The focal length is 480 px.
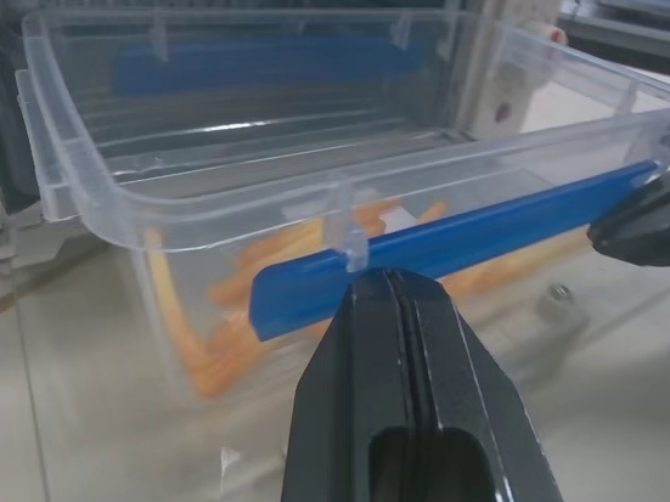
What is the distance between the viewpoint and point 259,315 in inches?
4.01

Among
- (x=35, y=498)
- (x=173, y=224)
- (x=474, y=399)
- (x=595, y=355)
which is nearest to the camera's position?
(x=474, y=399)

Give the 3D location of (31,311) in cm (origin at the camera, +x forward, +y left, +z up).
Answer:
(18.9, 11.8, -2.4)

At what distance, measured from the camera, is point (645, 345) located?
19.3 cm

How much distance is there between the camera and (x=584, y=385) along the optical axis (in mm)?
176

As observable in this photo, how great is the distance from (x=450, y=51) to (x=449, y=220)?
22.4 cm

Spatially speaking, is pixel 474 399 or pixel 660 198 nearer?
pixel 474 399

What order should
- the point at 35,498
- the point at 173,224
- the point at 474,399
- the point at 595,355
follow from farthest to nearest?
the point at 595,355 → the point at 35,498 → the point at 173,224 → the point at 474,399

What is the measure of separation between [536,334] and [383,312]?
14.8cm

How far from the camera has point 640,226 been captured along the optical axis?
14.7cm

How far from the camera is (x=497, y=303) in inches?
8.33

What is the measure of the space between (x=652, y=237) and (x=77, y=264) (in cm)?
21.9

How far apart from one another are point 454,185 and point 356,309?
2.45 inches

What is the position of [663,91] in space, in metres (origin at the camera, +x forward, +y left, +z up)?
(0.188, -0.134, 0.065)

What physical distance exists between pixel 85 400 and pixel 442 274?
0.123 m

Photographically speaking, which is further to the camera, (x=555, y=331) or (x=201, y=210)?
(x=555, y=331)

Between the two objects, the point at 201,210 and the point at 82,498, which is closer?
the point at 201,210

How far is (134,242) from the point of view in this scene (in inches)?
3.67

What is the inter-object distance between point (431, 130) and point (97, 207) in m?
0.256

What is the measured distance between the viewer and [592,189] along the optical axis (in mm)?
144

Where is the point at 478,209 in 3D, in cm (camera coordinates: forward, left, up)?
(12.0, -3.6, 1.0)

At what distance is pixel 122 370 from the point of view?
0.171 meters

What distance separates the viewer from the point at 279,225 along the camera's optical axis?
3.90 inches
